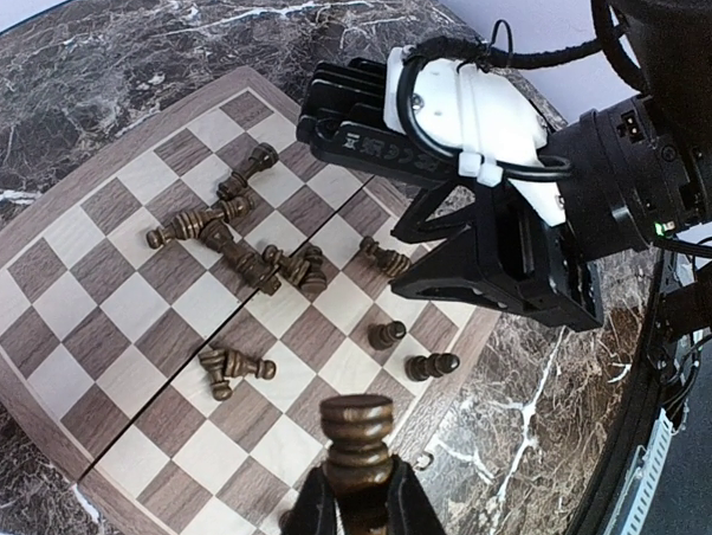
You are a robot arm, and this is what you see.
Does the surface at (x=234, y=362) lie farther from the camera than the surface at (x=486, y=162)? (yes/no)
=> Yes
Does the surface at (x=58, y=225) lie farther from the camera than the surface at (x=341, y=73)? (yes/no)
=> Yes
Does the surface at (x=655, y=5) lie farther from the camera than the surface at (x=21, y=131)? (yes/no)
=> No
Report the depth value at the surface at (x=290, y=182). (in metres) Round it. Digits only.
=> 0.27
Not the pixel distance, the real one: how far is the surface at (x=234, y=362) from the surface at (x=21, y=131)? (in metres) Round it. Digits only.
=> 0.25
